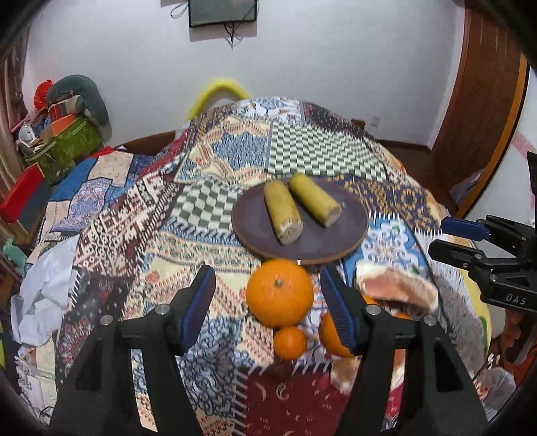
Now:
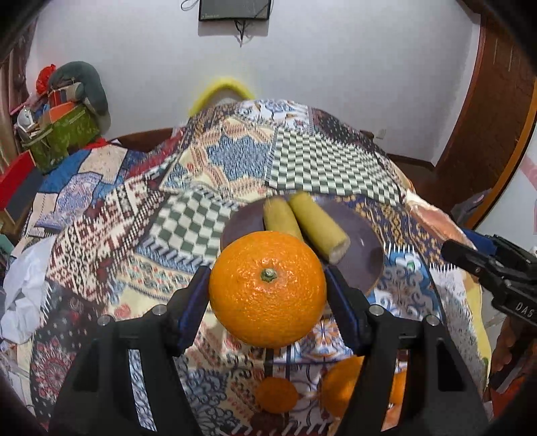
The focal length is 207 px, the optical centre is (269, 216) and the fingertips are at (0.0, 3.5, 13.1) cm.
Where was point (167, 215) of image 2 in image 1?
[184, 200]
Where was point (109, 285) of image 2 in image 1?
[138, 259]
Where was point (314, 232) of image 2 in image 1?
[308, 205]
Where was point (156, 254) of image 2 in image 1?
[178, 230]
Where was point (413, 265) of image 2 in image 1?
[398, 229]
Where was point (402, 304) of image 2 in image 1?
[389, 260]
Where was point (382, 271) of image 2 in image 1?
[368, 233]
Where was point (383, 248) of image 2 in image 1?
[368, 216]
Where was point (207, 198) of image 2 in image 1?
[216, 184]
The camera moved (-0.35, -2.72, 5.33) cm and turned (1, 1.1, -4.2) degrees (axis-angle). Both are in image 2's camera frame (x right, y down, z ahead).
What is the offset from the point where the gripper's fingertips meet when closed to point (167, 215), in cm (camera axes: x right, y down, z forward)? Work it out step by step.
Match in image 1: (184, 200)
Lens distortion: too large to triangulate
Depth ~ 23.2 cm
Right of the camera ~ -12.5 cm
Down from the camera ~ -0.1 cm
Offset = (right, down, depth) - fingertips = (-12.5, -0.1, 23.2) - (0.0, 3.5, 13.1) = (-12.5, -3.6, 10.1) cm
Is that point where the fingertips would close? no
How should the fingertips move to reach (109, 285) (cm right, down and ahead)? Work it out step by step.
Match in image 1: (138, 259)
Lens distortion: too large to triangulate
Depth ~ 15.7 cm
Right of the camera ~ -16.5 cm
Down from the camera ~ 7.2 cm
Offset = (right, down, depth) - fingertips = (-16.5, 7.2, 15.7) - (0.0, 3.5, 13.1) = (-16.5, 3.7, 2.6) cm
Is that point where the fingertips would close? no
